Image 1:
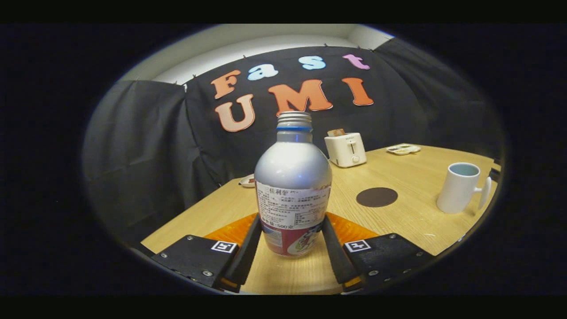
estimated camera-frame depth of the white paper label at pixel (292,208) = 101 mm
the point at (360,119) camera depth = 809 mm
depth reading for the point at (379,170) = 425 mm
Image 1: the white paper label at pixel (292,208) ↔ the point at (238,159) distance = 1001 mm
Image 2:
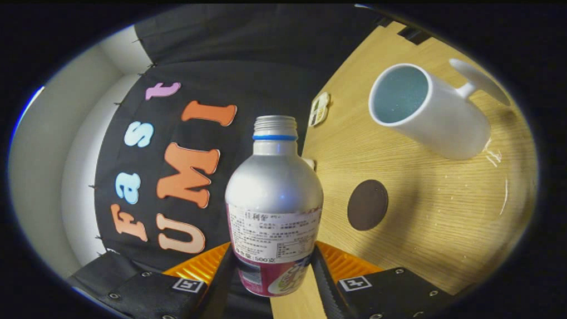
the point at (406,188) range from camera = 177 mm
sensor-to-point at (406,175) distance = 184 mm
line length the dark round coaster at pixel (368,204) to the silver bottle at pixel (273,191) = 212 mm
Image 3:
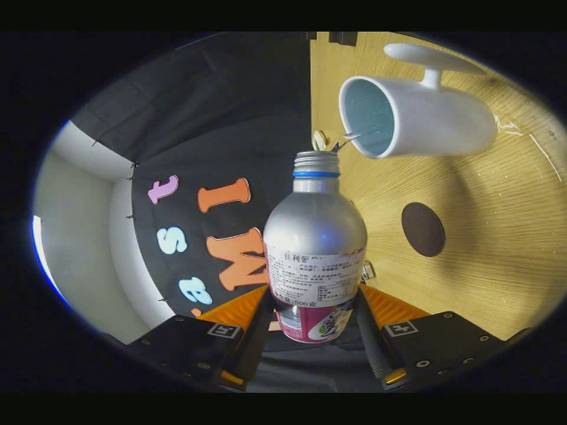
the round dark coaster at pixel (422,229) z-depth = 208 mm
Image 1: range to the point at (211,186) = 993 mm
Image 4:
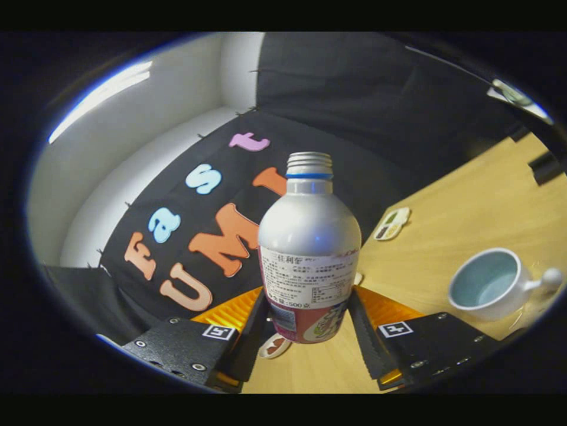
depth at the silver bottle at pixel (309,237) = 92 mm
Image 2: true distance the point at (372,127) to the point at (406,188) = 138 mm
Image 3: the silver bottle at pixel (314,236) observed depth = 92 mm
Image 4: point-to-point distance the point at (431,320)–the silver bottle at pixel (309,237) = 83 mm
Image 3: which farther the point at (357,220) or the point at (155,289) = The point at (155,289)
